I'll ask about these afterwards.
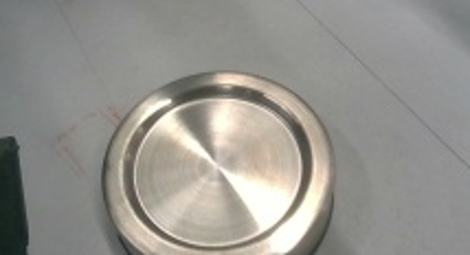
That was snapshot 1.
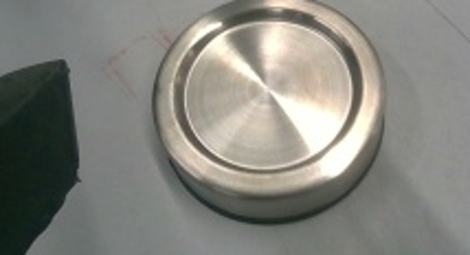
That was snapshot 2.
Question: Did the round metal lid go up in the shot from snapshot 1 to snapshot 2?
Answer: Yes

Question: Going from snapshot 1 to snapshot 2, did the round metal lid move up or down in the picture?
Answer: Up

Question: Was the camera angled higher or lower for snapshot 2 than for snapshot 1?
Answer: Lower

